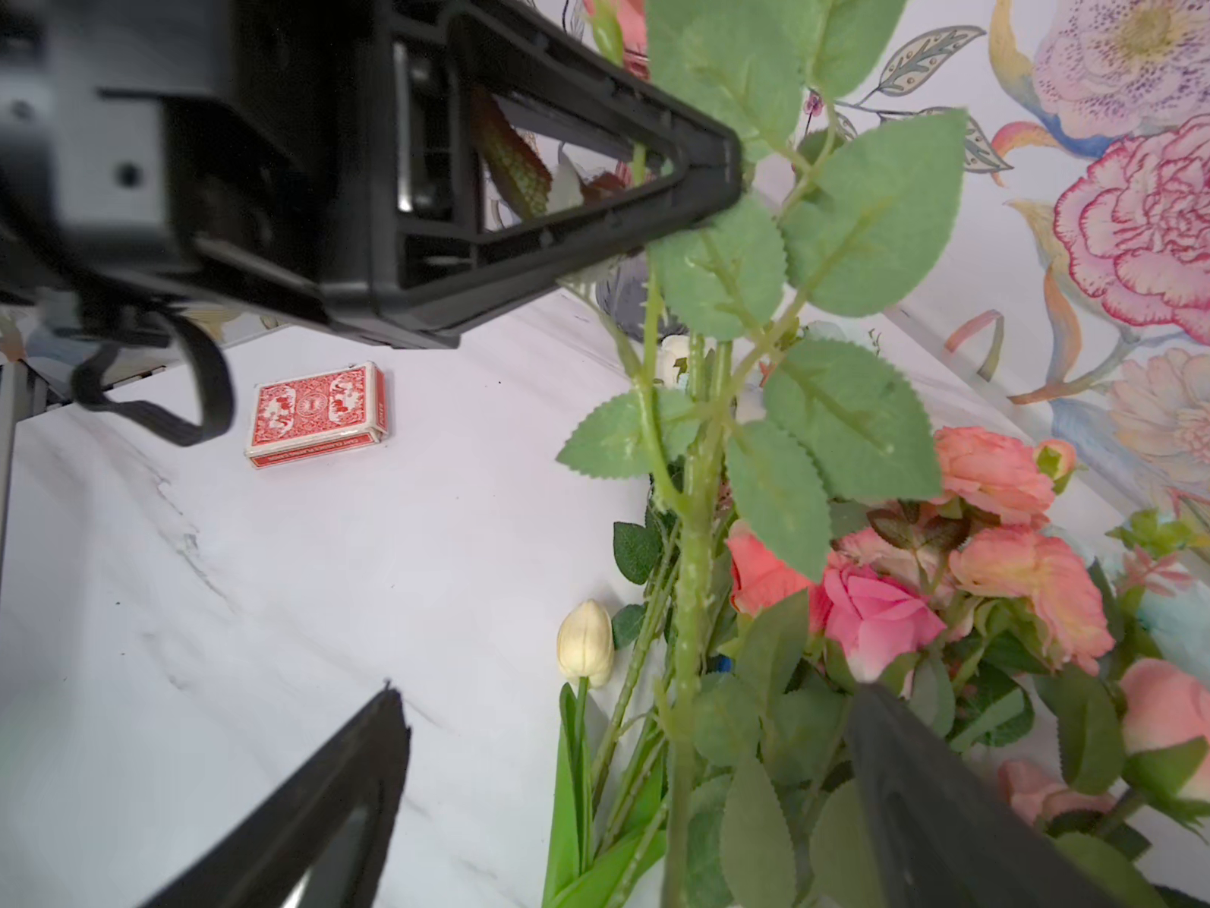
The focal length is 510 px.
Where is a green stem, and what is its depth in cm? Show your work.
Position in the image: (1135, 799)
Edges: (1096, 837), (1141, 792)
Size in the image = √((1141 - 1096)² + (837 - 792)²) = 64 px
Physical size ≈ 2.8 cm
Distance = focal length · physical size / size in the image = 510 · 2.8 / 64 = 22.3 cm
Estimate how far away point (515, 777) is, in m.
0.282
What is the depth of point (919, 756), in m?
0.079
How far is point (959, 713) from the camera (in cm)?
24.0
